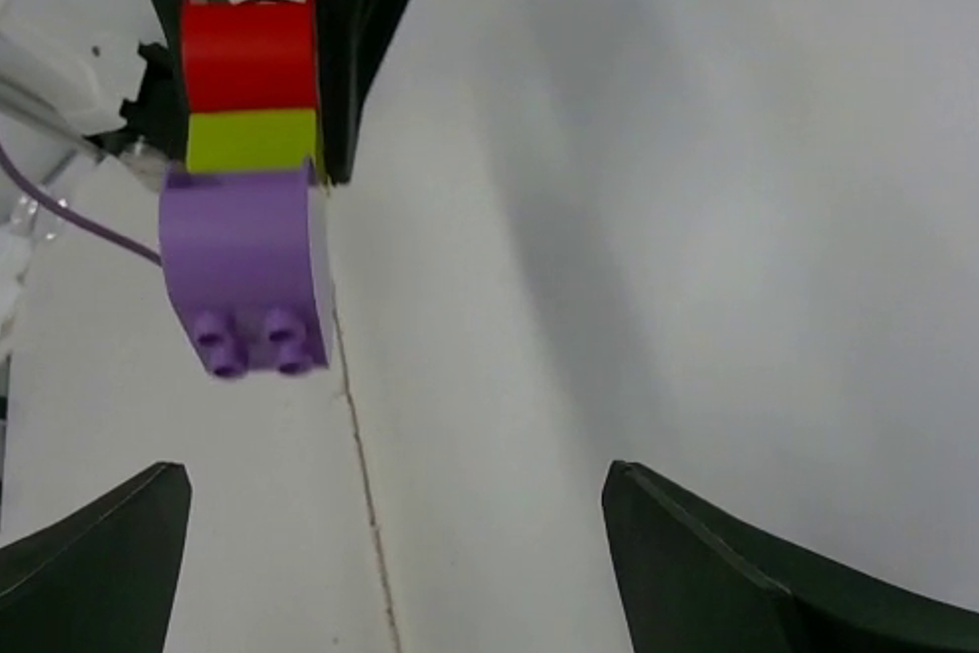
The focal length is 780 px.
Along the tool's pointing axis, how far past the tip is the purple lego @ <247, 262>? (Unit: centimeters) 4.6
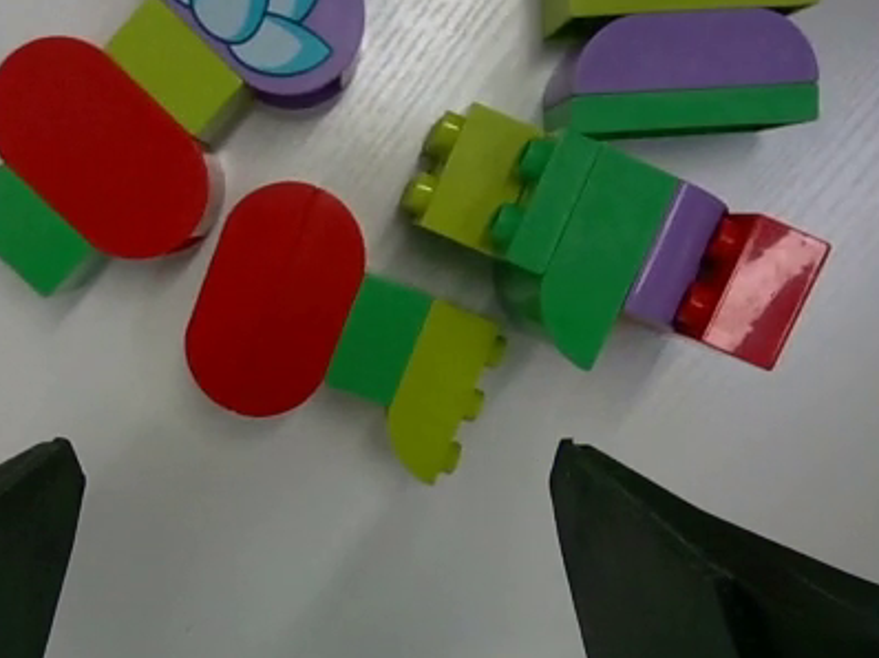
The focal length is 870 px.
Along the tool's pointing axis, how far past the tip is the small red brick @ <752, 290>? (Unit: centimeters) 5.4
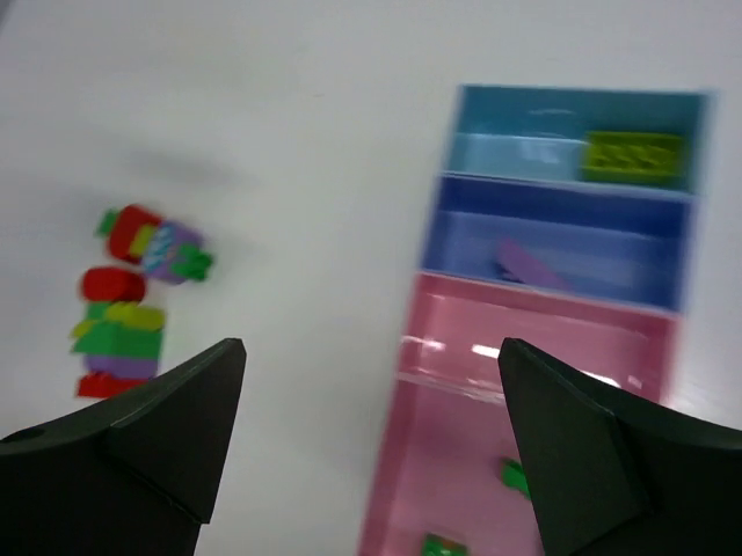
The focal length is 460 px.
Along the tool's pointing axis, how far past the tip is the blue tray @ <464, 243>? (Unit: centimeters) 19.8
